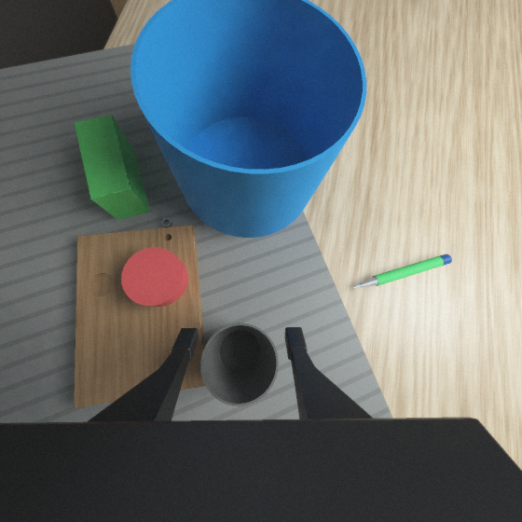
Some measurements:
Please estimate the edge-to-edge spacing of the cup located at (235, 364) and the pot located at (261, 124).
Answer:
9.2 centimetres
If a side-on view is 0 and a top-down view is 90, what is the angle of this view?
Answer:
77 deg
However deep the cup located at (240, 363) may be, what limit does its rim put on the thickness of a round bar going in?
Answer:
5.6 centimetres
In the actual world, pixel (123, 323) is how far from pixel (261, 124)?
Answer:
27.8 centimetres
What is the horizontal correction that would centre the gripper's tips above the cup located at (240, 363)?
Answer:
2.5 centimetres
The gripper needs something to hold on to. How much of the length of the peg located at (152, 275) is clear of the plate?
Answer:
2.4 centimetres
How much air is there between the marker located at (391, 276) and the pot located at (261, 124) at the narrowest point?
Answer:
10.1 centimetres
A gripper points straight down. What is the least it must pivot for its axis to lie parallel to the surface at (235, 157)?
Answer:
90 deg
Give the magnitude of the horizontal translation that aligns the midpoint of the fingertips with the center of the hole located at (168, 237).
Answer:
12.1 centimetres
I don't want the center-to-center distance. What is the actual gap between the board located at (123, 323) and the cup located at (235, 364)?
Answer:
1.2 centimetres
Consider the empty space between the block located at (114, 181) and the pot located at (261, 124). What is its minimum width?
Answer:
4.0 centimetres
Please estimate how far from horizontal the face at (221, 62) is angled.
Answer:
90 deg
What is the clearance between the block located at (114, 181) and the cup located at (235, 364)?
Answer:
15.4 centimetres
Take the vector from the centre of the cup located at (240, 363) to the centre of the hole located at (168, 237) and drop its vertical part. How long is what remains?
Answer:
14.1 centimetres
